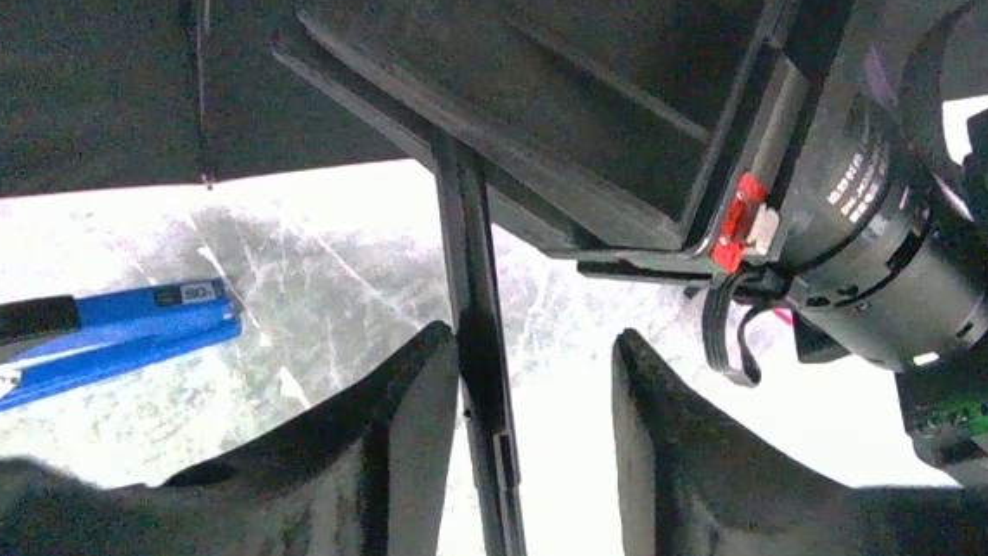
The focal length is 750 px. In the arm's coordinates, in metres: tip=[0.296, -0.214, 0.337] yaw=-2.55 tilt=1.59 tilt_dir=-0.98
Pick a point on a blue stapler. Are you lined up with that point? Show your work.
Blue stapler: at (25, 349)
Where the gripper would land, going straight down: below the picture
Gap right in the picture ≈ -0.231 m
Gap up in the picture ≈ 0.136 m
Picture right, in the arm's axes = (cos(yaw), sin(yaw)) = (cos(-2.55), sin(-2.55)) = (-0.830, -0.558)
Picture up, in the arm's axes = (-sin(yaw), cos(yaw)) = (0.558, -0.830)
Move = gap right · picture right + gap up · picture up = -0.231 · (-0.830, -0.558) + 0.136 · (0.558, -0.830) = (0.268, 0.016) m
New position = tip + move = (0.296, -0.214) + (0.268, 0.016) = (0.564, -0.198) m
Length of the move = √(0.268² + 0.016²) = 0.268 m
Lined up (within 0.02 m)? 0.268 ≥ 0.02, so no
